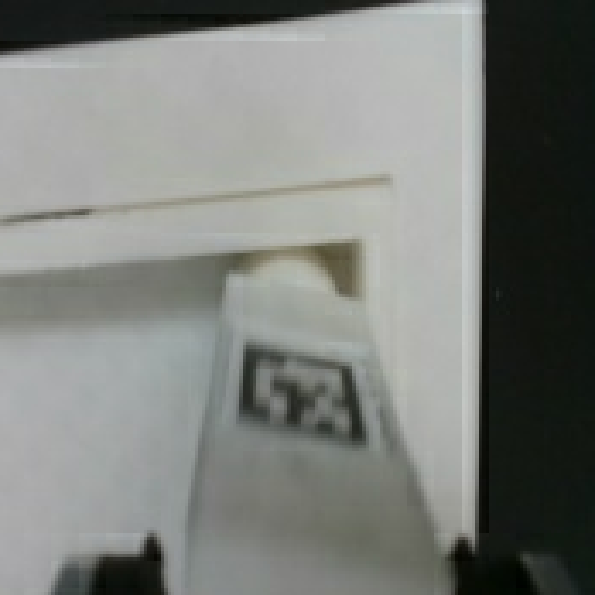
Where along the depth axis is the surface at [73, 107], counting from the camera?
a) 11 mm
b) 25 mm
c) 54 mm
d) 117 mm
d
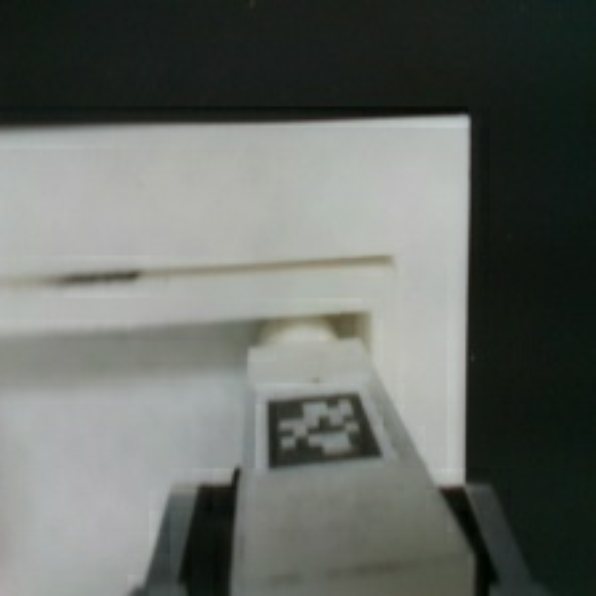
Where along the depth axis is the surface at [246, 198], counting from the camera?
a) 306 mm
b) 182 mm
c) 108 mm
c
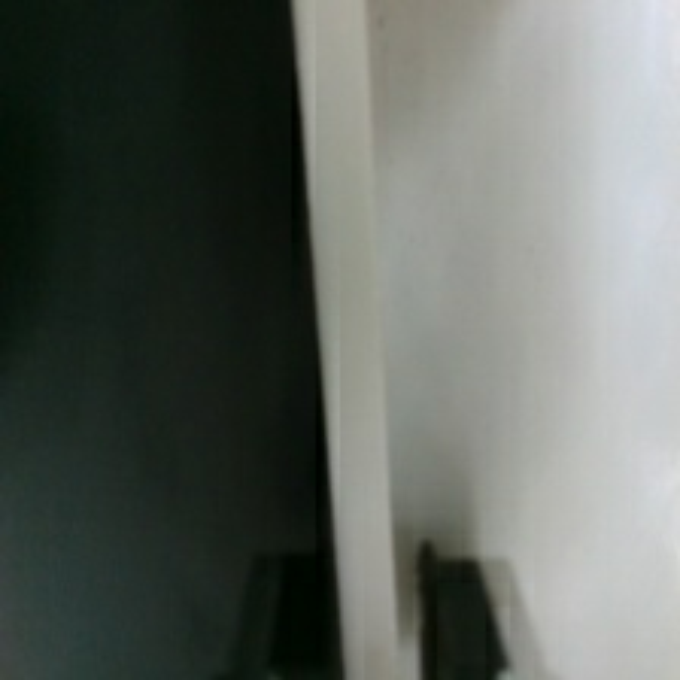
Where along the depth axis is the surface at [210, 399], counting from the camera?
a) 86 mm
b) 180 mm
a
